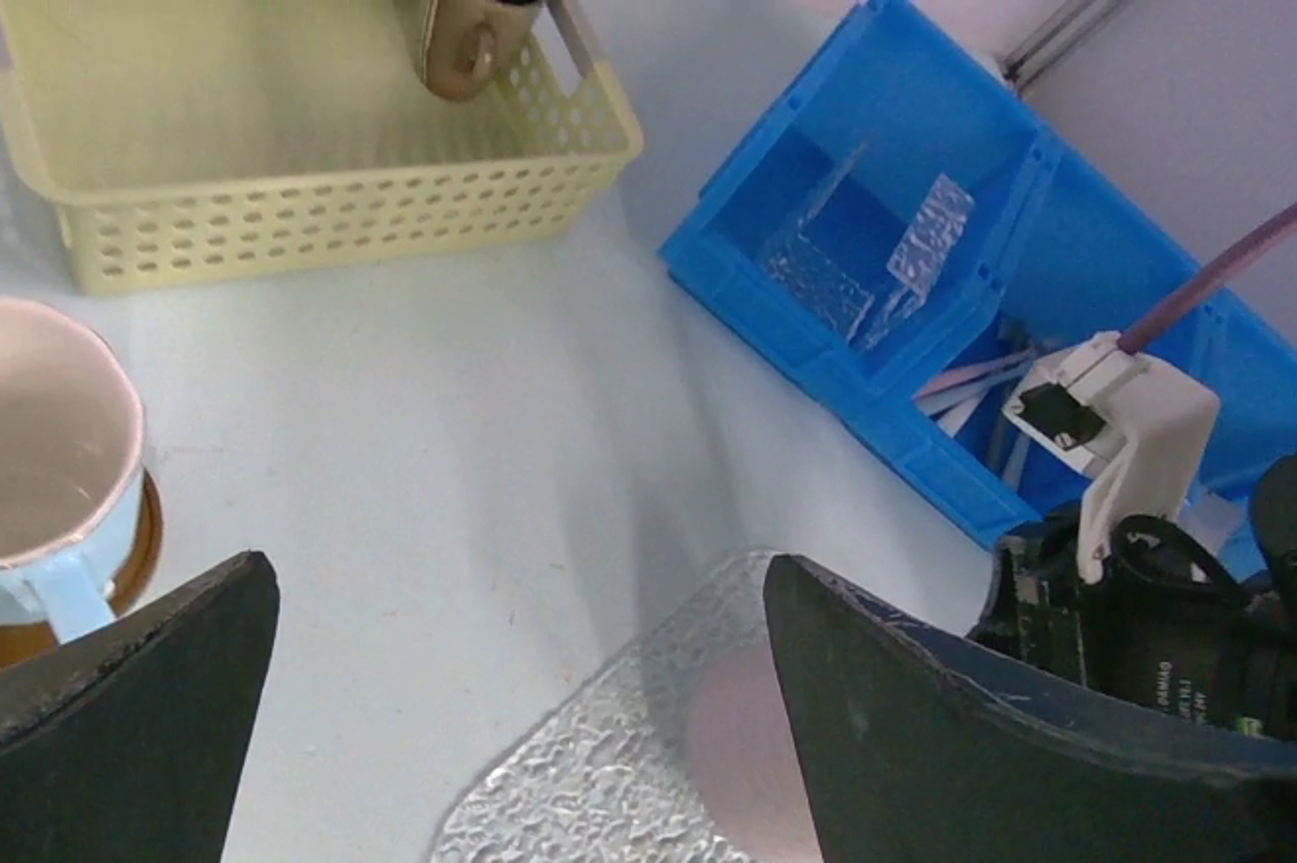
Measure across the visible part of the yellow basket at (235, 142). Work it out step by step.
Actual span ≈ 28.9 cm
Edge pixels: (8, 146), (639, 146)
Apparent span = 639 - 8 = 631 px
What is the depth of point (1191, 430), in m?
0.28
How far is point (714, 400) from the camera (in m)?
0.51
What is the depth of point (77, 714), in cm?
8.5
